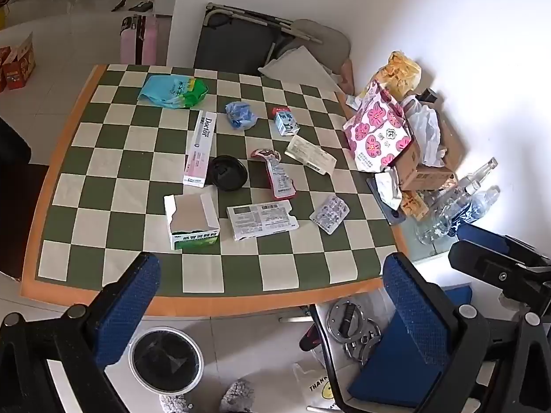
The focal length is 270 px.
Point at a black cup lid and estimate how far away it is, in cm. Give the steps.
Pixel: (228, 172)
Edges: (210, 161), (243, 184)
Span in pixels = √((243 − 210)² + (184 − 161)²) = 40 px
True span ≈ 9.2 cm
Depth = focal length × true span ÷ span in pixels = 270 × 9.2 ÷ 40 = 62.1 cm
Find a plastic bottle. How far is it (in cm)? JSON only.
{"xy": [435, 226], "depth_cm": 64.1}
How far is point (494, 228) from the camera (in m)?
0.616
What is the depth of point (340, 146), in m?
0.818
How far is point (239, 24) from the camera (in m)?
1.272
